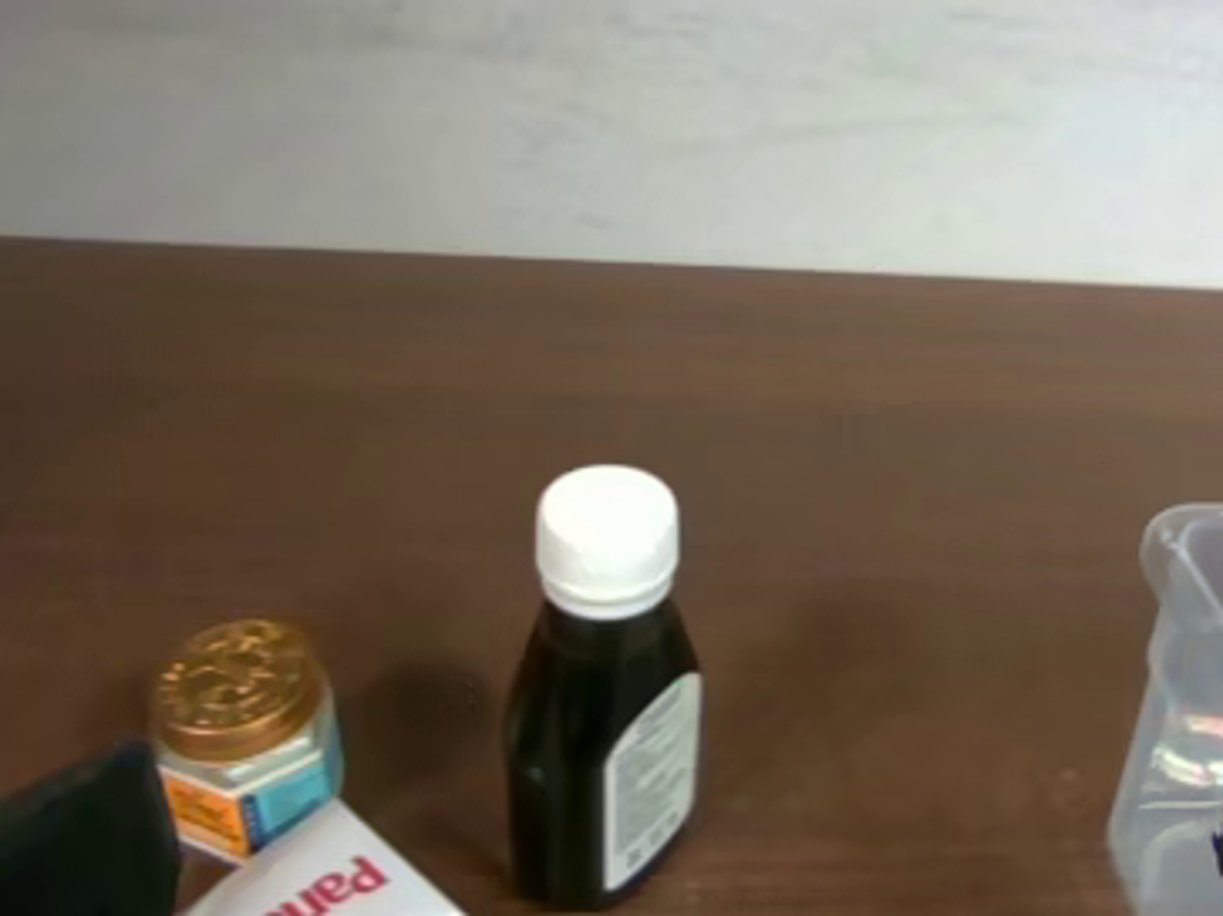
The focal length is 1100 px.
How much jaw opening does the small dark bottle require? (in inches) Format: JSON
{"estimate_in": 1.7}
